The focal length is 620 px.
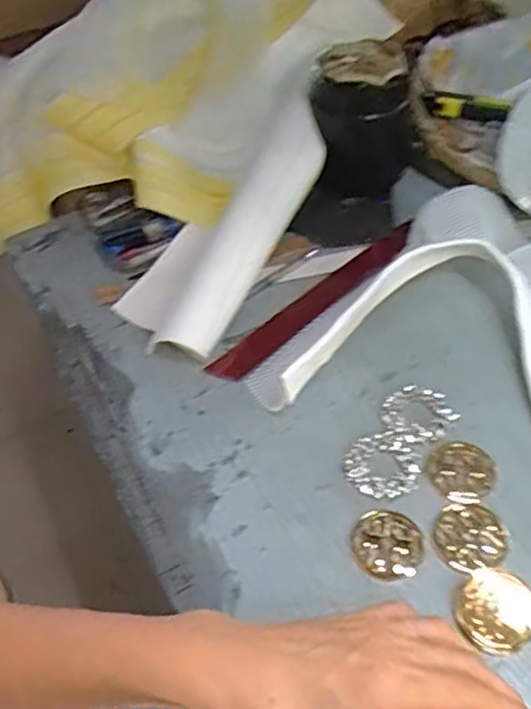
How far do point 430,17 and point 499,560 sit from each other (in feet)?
2.955

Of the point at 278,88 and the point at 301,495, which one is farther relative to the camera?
the point at 278,88

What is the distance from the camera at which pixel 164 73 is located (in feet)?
2.189

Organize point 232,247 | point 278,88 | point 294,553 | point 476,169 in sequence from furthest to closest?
point 278,88 → point 476,169 → point 232,247 → point 294,553

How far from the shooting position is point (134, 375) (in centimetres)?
49.9

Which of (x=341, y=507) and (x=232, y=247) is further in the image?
(x=232, y=247)

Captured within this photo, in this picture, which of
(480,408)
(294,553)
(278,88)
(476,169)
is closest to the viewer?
(294,553)

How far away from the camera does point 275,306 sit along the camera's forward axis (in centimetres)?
53.7

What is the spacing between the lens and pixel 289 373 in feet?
1.406

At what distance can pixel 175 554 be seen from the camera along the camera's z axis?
1.328 ft

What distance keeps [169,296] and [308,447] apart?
0.589ft

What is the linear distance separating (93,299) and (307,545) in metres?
0.292

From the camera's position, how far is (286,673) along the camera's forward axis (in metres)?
0.287

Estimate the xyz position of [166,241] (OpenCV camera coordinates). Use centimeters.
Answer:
(-9.1, -10.4, 57.4)

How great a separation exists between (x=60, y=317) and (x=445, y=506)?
360mm

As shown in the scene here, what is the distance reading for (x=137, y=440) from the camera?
0.465 meters

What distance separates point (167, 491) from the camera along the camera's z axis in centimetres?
43.3

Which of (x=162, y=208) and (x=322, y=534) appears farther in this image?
(x=162, y=208)

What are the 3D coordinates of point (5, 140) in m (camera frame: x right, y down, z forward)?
(-0.273, -0.224, 0.657)

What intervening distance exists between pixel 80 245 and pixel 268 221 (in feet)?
0.627

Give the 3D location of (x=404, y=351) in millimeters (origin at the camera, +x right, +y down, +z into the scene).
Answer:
(110, -2, 489)

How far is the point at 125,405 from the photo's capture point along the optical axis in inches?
19.15

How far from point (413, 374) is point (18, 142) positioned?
1.547 feet
